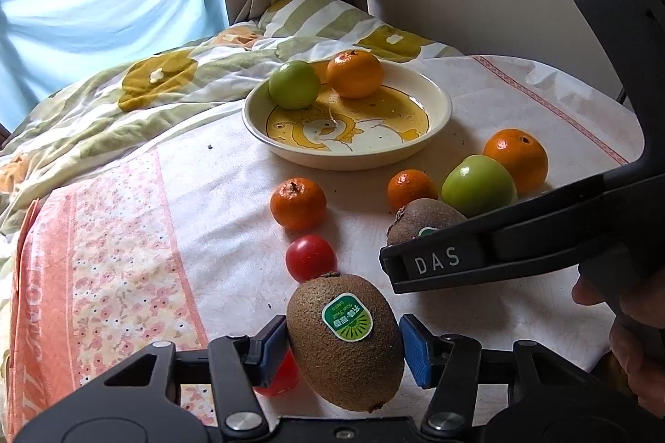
Operator: need distance the green fruit at <295, 82> to the yellow plate at <382, 128>
1. 4 in 2. 2 in
Robot: 1. 4 in
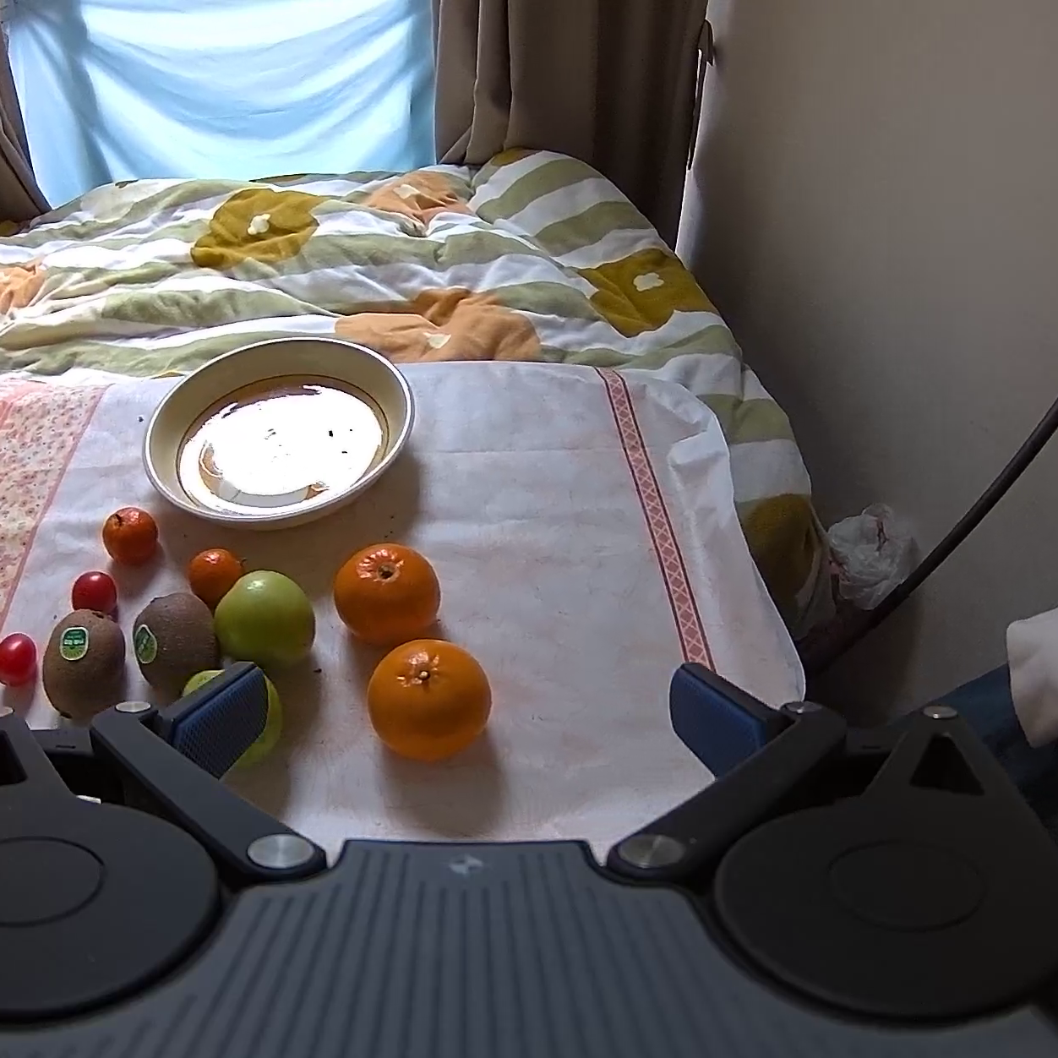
Operator: need distance the green apple at <264, 615> to the large orange at <428, 695>
1. 6 in 2. 4 in 3. 3 in 4. 10 in
Robot: 2. 4 in
